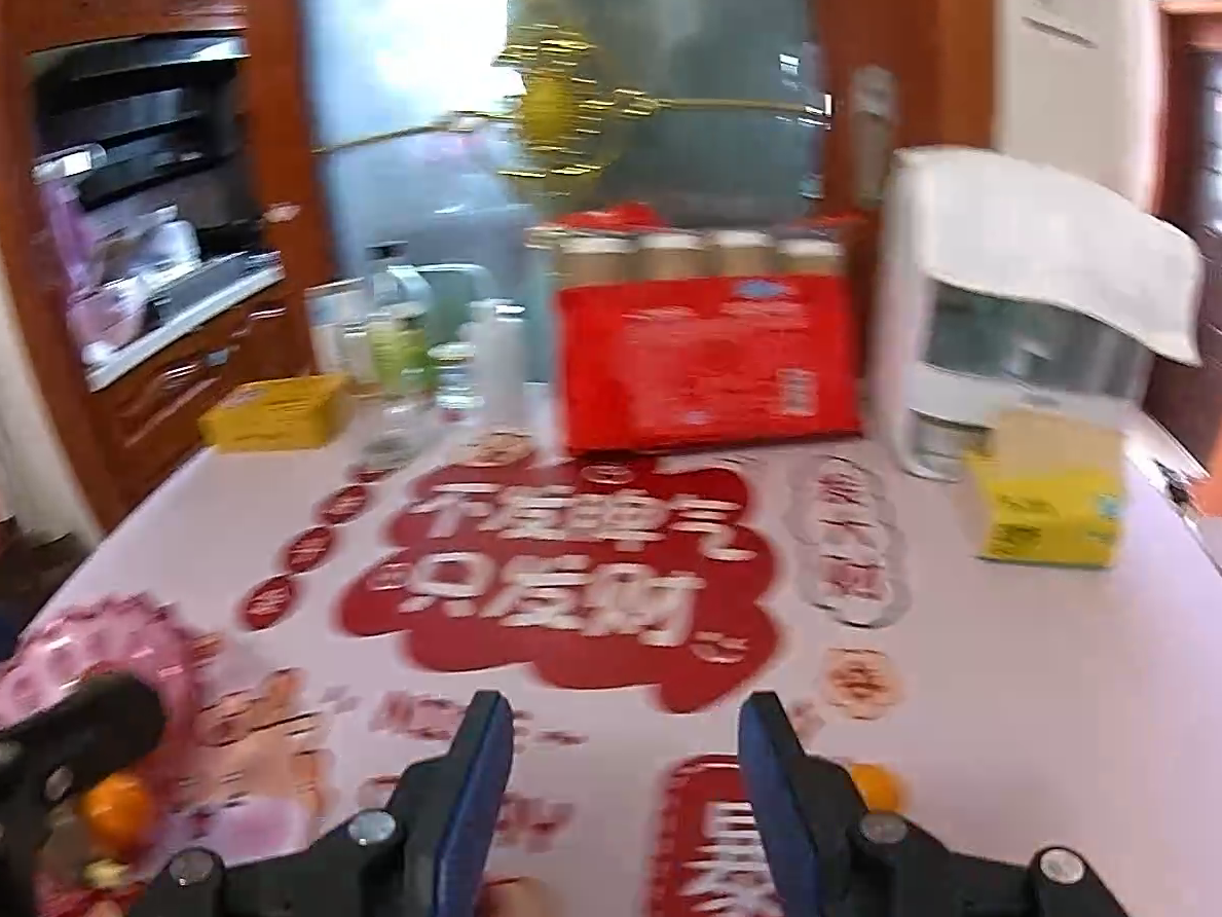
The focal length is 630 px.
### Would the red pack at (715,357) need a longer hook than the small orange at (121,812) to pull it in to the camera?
yes

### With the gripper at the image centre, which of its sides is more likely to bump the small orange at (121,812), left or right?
left

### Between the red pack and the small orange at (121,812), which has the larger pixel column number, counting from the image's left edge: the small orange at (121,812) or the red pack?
the red pack

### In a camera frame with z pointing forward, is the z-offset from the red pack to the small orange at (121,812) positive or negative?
negative

